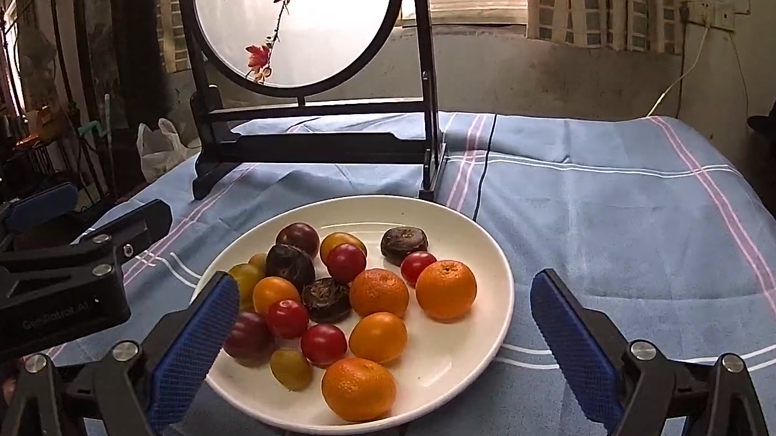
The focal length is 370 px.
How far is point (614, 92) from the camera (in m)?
0.936
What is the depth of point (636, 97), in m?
0.912
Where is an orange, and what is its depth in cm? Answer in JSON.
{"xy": [359, 387], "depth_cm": 17.5}
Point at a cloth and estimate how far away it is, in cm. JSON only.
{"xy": [647, 223], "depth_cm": 32.4}
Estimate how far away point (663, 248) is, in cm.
28.5
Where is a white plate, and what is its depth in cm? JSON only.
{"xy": [442, 358], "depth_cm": 22.6}
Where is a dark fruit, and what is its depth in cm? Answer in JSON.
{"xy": [399, 242], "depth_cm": 31.9}
